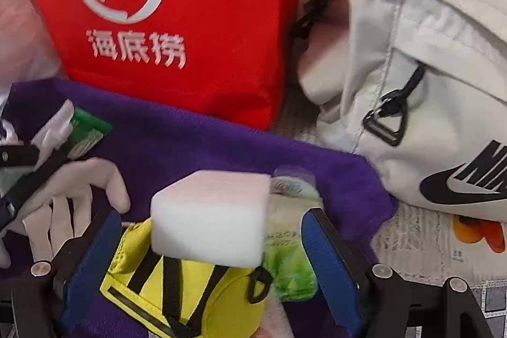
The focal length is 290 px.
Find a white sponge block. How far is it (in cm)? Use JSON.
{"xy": [211, 220], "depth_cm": 11.4}
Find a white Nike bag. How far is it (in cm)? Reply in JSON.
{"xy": [441, 106], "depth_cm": 14.8}
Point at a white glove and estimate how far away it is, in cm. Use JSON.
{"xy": [74, 206], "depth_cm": 19.7}
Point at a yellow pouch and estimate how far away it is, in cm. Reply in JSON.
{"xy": [187, 300], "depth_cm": 14.8}
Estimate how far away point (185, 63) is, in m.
0.212
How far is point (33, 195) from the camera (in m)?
0.179
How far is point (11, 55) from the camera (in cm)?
25.1
